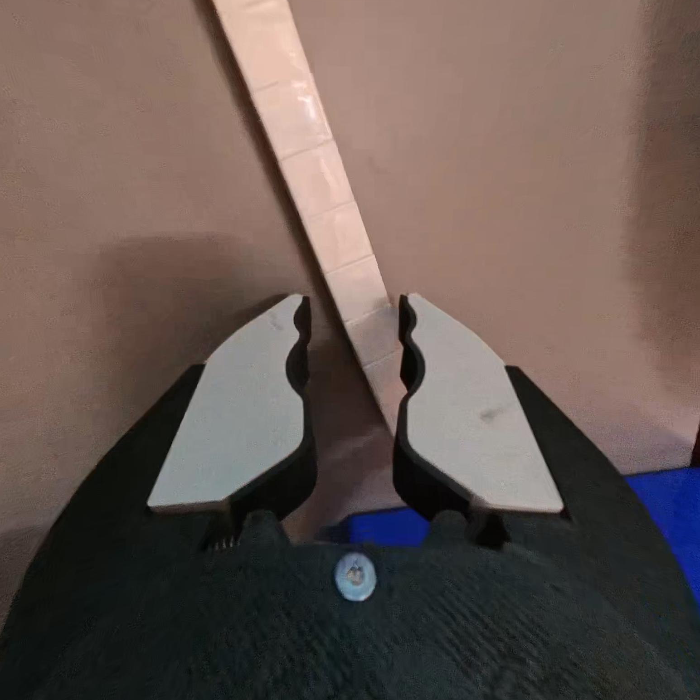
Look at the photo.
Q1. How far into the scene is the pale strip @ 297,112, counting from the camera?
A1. 113 mm.

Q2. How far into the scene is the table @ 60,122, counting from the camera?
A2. 112 mm.

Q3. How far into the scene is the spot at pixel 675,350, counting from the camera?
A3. 206 mm.

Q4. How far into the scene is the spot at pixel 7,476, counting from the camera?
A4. 155 mm.

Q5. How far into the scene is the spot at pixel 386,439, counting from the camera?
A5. 188 mm.

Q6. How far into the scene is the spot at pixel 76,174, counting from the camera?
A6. 119 mm.

